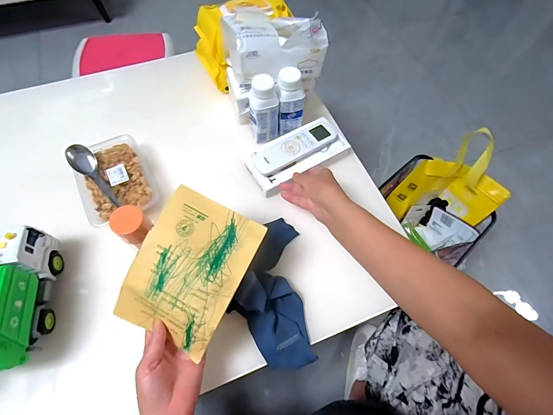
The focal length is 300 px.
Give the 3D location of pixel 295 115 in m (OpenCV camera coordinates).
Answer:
(0.036, -0.174, 0.571)

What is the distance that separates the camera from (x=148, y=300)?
368 mm

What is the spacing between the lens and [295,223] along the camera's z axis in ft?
1.747

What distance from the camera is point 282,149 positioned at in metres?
0.551

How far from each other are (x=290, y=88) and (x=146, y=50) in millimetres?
632

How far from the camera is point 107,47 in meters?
0.921

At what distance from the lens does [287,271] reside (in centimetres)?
50.1

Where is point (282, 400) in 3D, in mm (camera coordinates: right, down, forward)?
(16, 492, 774)

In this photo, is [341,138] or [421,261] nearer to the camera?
[421,261]

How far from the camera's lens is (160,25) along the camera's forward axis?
1748mm

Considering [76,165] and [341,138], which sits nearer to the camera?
[76,165]

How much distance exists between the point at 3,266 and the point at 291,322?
1.274 ft

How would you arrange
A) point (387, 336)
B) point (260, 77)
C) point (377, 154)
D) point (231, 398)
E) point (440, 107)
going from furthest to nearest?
1. point (440, 107)
2. point (377, 154)
3. point (231, 398)
4. point (387, 336)
5. point (260, 77)

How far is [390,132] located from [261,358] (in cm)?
104.7

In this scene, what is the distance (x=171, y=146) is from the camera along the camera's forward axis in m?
0.644

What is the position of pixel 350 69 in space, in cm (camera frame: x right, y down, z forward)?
(31.6, -58.8, 129.1)

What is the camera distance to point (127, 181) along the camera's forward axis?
20.95 inches

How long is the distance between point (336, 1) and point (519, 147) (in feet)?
3.671

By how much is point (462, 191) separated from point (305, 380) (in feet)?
1.970

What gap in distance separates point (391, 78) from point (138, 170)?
3.727 ft

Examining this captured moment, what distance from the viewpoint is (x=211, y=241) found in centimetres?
38.0

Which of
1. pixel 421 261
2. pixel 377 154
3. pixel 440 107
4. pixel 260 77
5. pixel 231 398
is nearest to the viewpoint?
pixel 421 261
